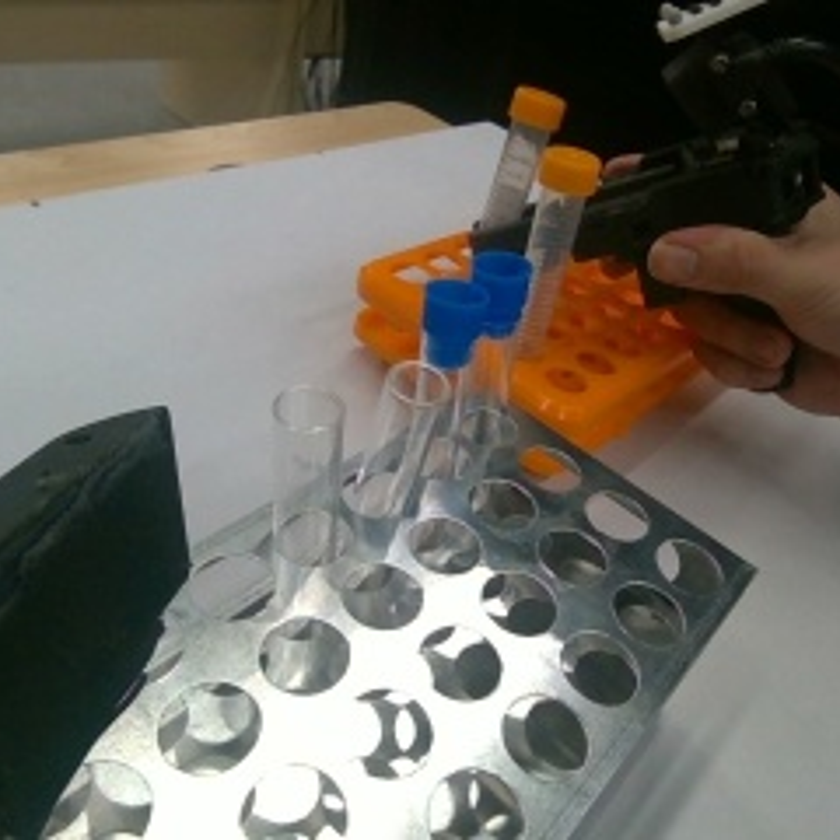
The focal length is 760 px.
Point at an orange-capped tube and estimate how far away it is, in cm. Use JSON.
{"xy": [572, 166], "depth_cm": 26.0}
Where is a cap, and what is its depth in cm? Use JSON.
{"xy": [456, 299], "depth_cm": 19.2}
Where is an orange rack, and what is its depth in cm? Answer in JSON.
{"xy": [617, 362], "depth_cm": 32.4}
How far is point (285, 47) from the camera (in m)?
1.736
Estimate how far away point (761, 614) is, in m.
0.297
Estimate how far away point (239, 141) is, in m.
0.564
